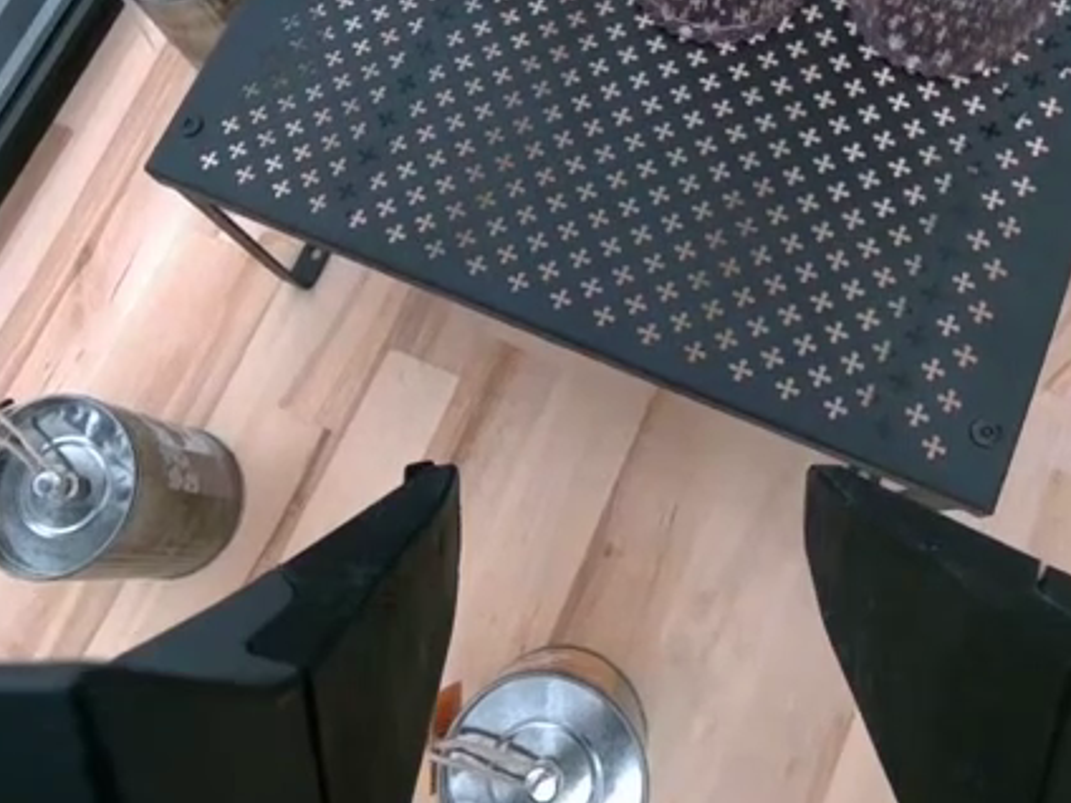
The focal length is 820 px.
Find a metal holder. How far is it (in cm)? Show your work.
Position in the image: (539, 738)
Opposite edges: (450, 728), (645, 728)
Size in pixels = 645 − 450 = 195 px
Actual size ≈ 7.0 cm
Distance from the camera = focal length × actual size / size in pixels = 820 × 7.0 / 195 = 29.4 cm
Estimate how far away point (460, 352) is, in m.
0.42
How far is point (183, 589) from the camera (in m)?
0.41
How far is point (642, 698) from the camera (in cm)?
37.4
